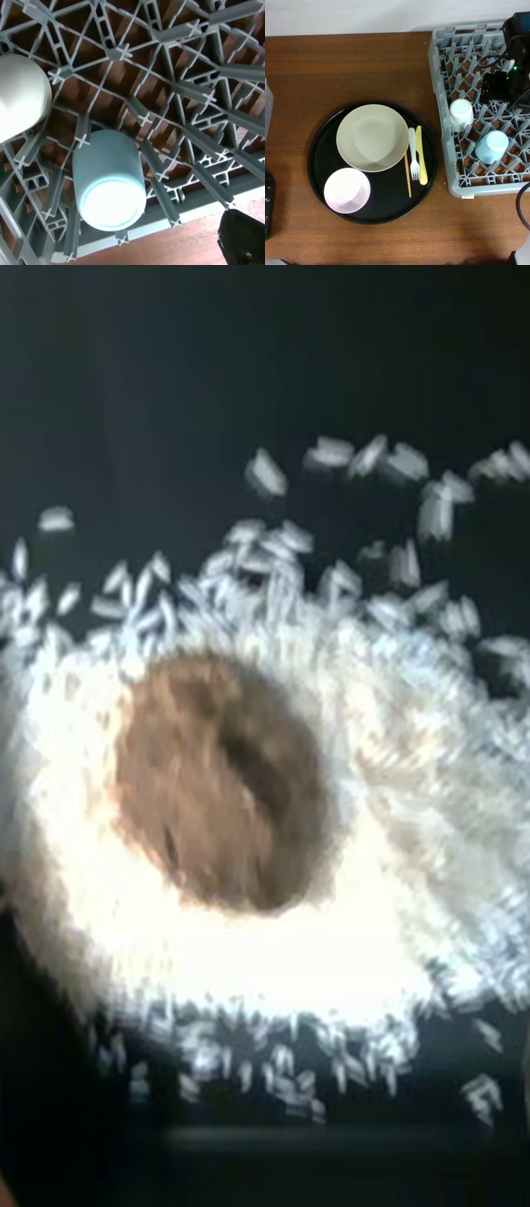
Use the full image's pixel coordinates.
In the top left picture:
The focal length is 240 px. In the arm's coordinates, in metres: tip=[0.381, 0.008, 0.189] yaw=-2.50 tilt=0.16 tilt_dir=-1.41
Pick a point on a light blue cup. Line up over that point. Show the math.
Light blue cup: at (107, 181)
Where the gripper would land: (97, 115)
Gap right in the image: about 0.006 m
Gap up in the image: about -0.034 m
Image right, in the arm's axes = (cos(yaw), sin(yaw)) = (cos(-2.50), sin(-2.50)) = (-0.801, -0.598)
Image up, in the arm's axes = (-sin(yaw), cos(yaw)) = (0.598, -0.801)
Move = gap right * image right + gap up * image up = 0.006 * (-0.801, -0.598) + (-0.034) * (0.598, -0.801) = (-0.025, 0.024) m
Target = tip + move = (0.381, 0.008) + (-0.025, 0.024) = (0.356, 0.032) m
Length of the move = sqrt((-0.025)^2 + 0.024^2) = 0.035 m
Lined up before moving (within 0.02 m)? 0.035 >= 0.02, so no
